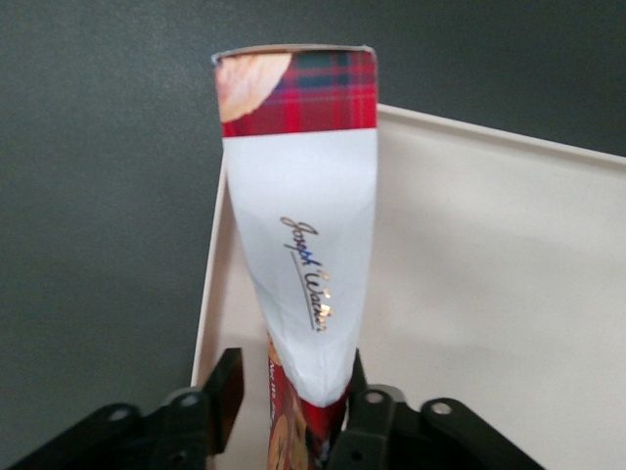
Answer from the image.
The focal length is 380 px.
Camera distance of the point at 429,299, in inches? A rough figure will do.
8 inches
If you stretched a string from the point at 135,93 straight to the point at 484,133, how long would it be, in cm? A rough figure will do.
17 centimetres
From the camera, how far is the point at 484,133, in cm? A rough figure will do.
19 centimetres
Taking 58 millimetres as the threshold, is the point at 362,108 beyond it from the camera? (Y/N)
Y
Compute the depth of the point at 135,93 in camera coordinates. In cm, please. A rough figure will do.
18 centimetres
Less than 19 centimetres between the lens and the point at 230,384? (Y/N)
Y
